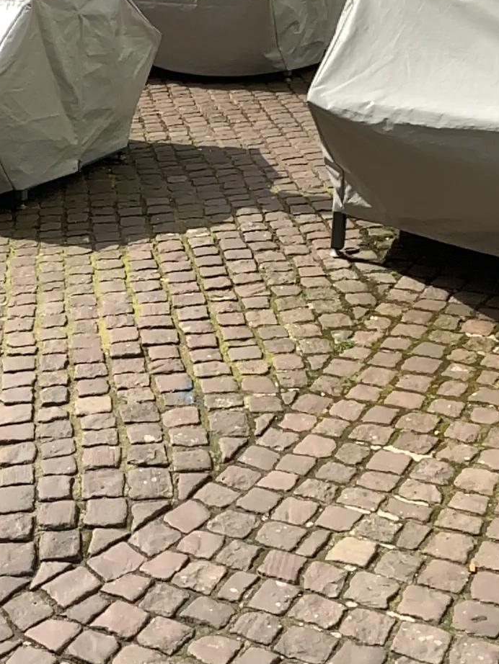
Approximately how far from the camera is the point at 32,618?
233cm

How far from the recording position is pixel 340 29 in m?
3.74

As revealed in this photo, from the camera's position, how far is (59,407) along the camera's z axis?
3.12 metres

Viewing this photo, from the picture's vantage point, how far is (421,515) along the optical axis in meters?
2.62

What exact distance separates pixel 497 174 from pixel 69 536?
1.69 meters

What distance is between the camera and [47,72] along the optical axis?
474cm

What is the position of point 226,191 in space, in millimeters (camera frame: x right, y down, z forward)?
(-95, -594, 4830)

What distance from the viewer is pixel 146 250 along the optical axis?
13.8 ft

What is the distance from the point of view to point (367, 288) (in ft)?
12.5

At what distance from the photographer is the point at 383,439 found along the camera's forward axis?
2.94m

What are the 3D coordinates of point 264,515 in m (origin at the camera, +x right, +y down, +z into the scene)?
(0.03, 0.41, 2.65)

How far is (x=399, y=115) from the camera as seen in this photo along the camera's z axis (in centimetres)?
345

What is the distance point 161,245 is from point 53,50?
3.59 ft

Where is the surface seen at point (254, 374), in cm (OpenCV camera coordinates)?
(1, 12, 328)
